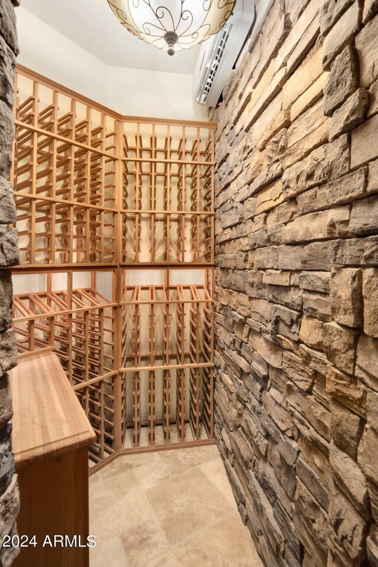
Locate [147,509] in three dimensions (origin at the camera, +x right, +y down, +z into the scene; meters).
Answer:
(-0.25, 1.36, 1.55)

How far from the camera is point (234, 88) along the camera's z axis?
1.64m

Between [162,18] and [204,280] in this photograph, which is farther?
[204,280]

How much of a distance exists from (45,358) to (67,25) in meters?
2.43

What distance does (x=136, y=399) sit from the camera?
2.06 m

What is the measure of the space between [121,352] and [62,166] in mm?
1539

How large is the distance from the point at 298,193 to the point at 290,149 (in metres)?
0.18

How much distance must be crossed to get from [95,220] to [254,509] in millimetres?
2145

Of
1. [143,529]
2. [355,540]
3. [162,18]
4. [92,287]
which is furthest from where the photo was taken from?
[92,287]

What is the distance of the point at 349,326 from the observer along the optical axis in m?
0.65

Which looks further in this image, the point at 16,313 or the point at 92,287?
the point at 92,287

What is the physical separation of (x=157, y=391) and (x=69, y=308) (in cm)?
118

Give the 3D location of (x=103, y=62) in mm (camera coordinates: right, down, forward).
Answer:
(-754, -1941, 2266)

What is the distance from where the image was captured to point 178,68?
230 centimetres

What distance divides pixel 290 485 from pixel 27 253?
196 centimetres

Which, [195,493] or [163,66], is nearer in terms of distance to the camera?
[195,493]

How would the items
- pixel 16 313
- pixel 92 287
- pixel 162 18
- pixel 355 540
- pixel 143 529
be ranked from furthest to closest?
pixel 92 287 > pixel 16 313 > pixel 143 529 > pixel 162 18 > pixel 355 540

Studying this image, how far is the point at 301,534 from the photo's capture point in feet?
3.02

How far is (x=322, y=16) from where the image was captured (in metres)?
0.73

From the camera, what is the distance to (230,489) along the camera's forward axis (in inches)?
66.4

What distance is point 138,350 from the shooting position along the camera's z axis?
7.00 feet

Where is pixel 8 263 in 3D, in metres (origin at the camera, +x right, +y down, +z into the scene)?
(-0.37, -0.04, 0.52)

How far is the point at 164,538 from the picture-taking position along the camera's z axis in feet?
4.53
